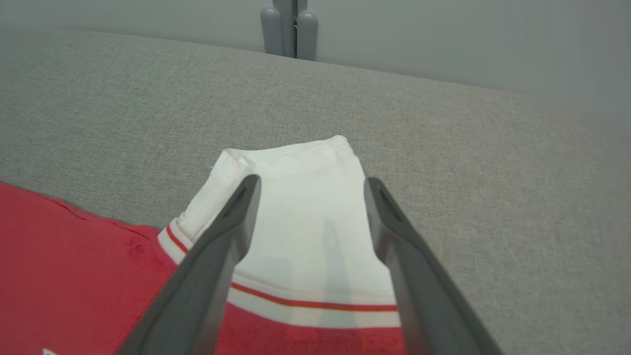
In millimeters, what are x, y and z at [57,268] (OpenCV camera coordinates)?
(-157, 56, 155)

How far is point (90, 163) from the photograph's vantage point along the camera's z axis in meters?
0.19

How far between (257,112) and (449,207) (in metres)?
0.17

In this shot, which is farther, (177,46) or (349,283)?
(177,46)

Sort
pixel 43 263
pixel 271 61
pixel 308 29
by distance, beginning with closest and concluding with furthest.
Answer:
pixel 43 263 < pixel 271 61 < pixel 308 29

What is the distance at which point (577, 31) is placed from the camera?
0.40 m

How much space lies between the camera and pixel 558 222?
0.19 metres

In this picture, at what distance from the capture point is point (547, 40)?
42.1cm

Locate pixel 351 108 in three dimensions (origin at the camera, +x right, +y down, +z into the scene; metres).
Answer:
(0.031, -0.060, 0.228)

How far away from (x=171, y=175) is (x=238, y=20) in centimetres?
43.8

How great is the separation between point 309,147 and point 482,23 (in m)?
0.43

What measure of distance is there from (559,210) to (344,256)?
17.5 centimetres

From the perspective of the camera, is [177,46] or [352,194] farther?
[177,46]

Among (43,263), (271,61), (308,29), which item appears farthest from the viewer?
(308,29)

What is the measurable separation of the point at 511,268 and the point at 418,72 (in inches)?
18.32

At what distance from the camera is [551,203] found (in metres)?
0.20

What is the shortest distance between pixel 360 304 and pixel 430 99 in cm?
19.2

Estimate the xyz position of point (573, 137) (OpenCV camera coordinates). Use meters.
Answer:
(0.240, -0.037, 0.235)

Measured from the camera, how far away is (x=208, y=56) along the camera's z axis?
255 mm

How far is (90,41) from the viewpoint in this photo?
260mm

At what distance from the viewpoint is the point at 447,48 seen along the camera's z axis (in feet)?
1.56

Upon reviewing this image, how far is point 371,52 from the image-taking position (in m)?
0.52
